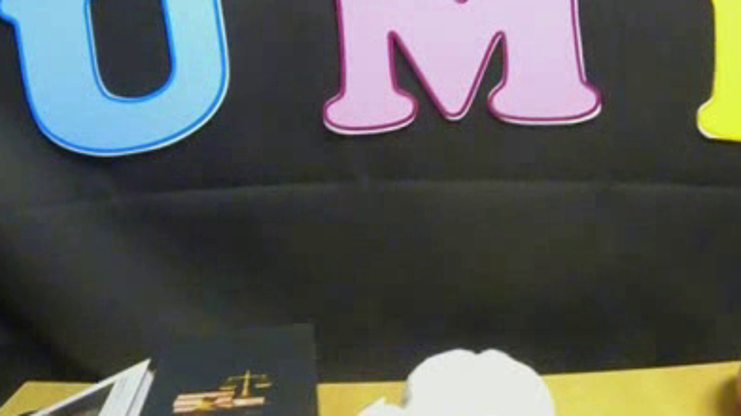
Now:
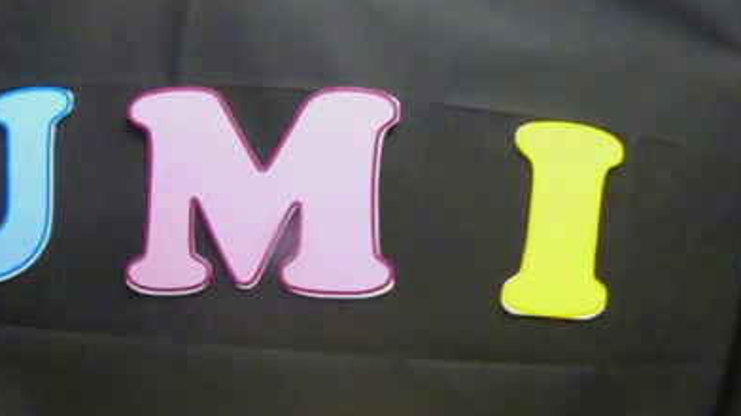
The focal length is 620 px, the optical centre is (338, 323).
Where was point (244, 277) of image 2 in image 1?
[453, 108]
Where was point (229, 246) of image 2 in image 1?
[434, 78]
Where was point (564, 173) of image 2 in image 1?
[739, 9]
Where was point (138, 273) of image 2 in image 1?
[337, 113]
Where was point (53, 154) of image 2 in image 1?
[220, 2]
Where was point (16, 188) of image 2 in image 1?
[180, 40]
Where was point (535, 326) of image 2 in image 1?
[728, 150]
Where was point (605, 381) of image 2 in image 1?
out of view
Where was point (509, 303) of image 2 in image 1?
[705, 127]
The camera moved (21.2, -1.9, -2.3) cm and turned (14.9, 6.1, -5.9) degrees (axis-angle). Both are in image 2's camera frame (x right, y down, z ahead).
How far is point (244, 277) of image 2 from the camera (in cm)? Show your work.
In image 1: (453, 108)
Lens distortion: too large to triangulate
Depth: about 81.7 cm
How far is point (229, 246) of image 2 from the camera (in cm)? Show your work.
In image 1: (434, 78)
Lens distortion: too large to triangulate
Depth: about 80.9 cm
